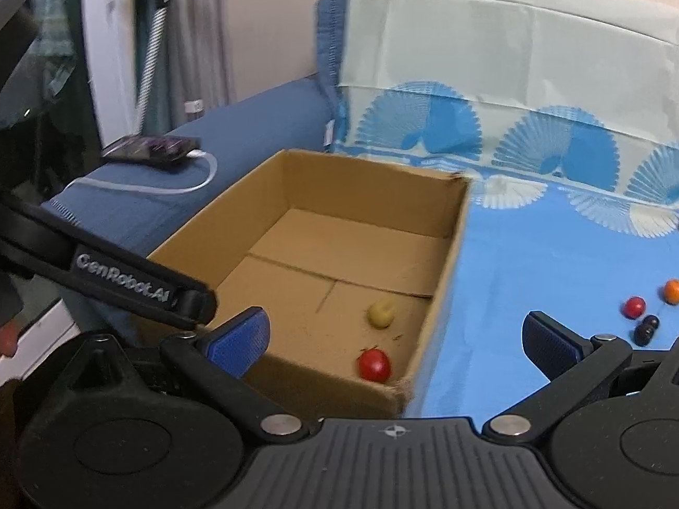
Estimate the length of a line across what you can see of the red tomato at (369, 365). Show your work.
Real span: about 3.1 cm
Endpoints: (357, 365), (390, 365)
Apparent span = 390 - 357 = 33 px
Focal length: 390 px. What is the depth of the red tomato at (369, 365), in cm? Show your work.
Depth = focal length * real span / apparent span = 390 * 3.1 / 33 = 36.6 cm
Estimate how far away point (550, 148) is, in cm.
74.1
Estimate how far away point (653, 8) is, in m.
0.586
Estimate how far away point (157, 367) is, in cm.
7.7
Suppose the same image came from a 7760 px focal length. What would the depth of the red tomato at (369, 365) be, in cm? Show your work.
Depth = focal length * real span / apparent span = 7760 * 3.1 / 33 = 729.0 cm
